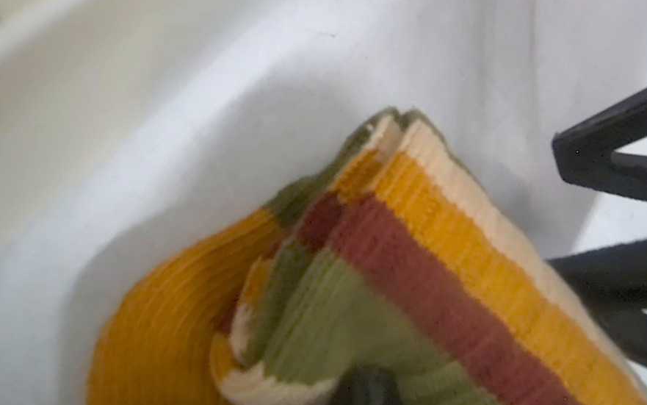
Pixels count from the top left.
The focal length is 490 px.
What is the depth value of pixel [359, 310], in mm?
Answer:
83 mm.
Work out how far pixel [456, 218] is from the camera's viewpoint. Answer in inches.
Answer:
3.3 in.
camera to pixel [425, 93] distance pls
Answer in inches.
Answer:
5.4 in.
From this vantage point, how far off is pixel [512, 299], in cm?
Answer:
8.6 cm.
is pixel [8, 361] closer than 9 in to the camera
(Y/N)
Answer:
Y.
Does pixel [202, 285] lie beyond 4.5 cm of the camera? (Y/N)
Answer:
Y.
